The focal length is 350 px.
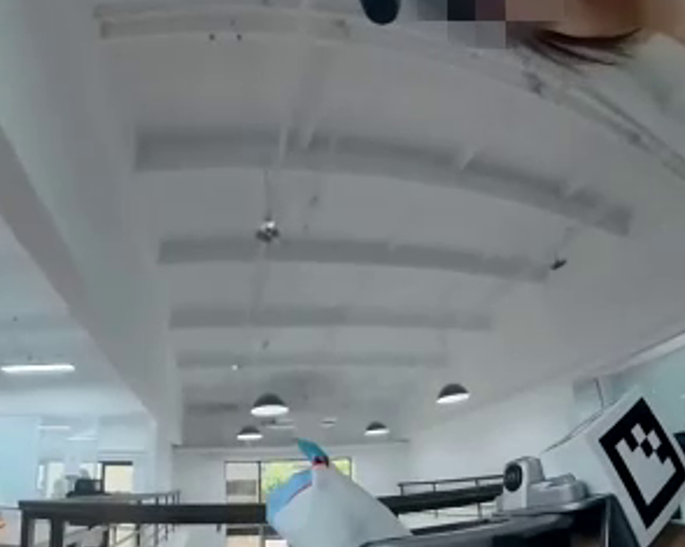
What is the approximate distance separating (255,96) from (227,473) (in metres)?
6.107

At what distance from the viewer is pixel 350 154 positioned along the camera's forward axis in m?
3.333

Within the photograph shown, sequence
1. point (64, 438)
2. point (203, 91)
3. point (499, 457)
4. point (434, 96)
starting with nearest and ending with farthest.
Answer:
1. point (203, 91)
2. point (434, 96)
3. point (64, 438)
4. point (499, 457)

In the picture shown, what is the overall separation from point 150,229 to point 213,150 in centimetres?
130.3

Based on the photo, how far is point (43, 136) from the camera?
1134 millimetres

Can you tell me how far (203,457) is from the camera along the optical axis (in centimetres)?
572.4

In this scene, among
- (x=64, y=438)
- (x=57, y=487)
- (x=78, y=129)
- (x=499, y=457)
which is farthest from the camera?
(x=499, y=457)

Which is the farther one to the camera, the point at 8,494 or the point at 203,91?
the point at 8,494

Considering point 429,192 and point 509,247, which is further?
point 509,247

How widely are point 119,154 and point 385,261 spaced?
332.4 centimetres

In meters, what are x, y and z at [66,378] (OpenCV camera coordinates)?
(-4.698, 1.606, 4.636)

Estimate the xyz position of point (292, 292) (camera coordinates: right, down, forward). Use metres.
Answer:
(-0.702, 0.254, 5.173)

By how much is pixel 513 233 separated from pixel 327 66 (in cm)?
339.6

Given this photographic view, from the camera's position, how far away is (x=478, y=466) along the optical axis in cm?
605.9

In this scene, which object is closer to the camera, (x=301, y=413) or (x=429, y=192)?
(x=429, y=192)

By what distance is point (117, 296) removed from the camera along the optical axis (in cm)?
225.9

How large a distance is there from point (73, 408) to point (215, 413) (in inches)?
108.71

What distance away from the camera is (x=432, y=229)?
4.657 meters

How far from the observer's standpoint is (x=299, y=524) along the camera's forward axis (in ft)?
0.535

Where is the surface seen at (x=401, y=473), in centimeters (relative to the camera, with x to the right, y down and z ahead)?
(143.8, 389.2, 666.3)

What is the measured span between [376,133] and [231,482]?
5.988 m

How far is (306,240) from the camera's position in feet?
14.469

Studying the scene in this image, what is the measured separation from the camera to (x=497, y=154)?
3.657 meters
